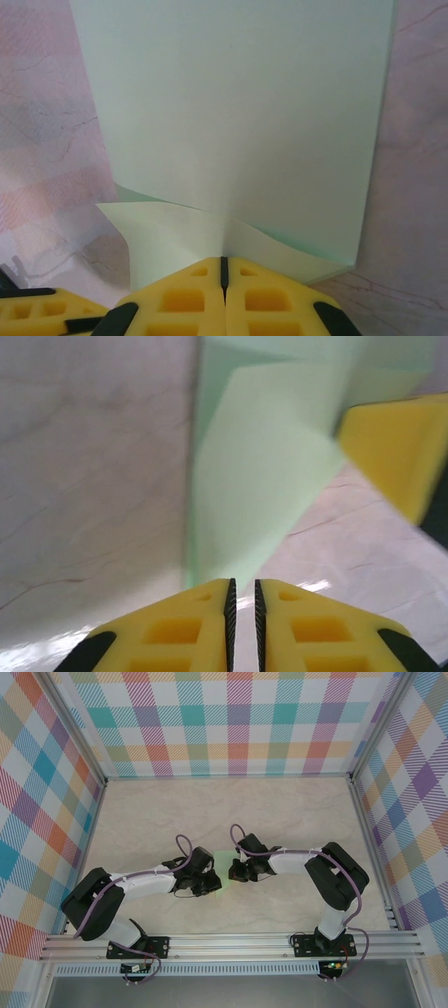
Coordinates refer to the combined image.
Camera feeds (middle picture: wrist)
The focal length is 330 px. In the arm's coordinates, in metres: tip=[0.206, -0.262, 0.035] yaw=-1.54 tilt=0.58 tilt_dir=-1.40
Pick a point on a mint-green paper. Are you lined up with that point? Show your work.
Mint-green paper: pixel (264, 469)
Spot straight below the gripper: (211, 559)
Error right in the image ≈ 0.020 m
Error up in the image ≈ 0.027 m
Image right, in the arm's axes = (cos(yaw), sin(yaw)) = (cos(-1.54), sin(-1.54)) = (0.031, -1.000)
Image up, in the arm's axes = (-sin(yaw), cos(yaw)) = (1.000, 0.031)
Move = error right × image right + error up × image up = 0.020 × (0.031, -1.000) + 0.027 × (1.000, 0.031) = (0.028, -0.019) m
Goal = tip + move = (0.206, -0.262) + (0.028, -0.019) = (0.234, -0.281) m
Distance to move = √(0.028² + (-0.019)²) = 0.034 m
Lined up (within 0.02 m)? 0.034 ≥ 0.02, so no
